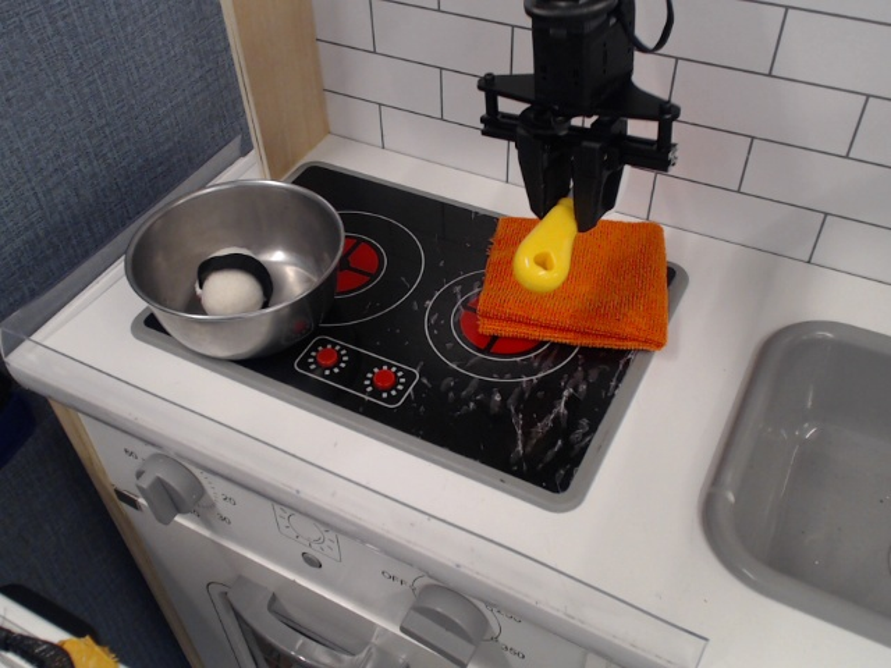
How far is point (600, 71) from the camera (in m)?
0.380
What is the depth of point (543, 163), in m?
0.414
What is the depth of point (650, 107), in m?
0.375
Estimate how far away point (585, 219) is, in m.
0.417
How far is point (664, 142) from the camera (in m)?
0.378
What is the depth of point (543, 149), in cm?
41.0
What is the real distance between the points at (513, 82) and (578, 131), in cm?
4.0
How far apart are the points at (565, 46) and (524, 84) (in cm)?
4.3
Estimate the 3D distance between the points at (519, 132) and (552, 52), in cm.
4.5
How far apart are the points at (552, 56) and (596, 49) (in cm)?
2.0
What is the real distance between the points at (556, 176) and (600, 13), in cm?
9.4
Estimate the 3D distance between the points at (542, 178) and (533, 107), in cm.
3.4
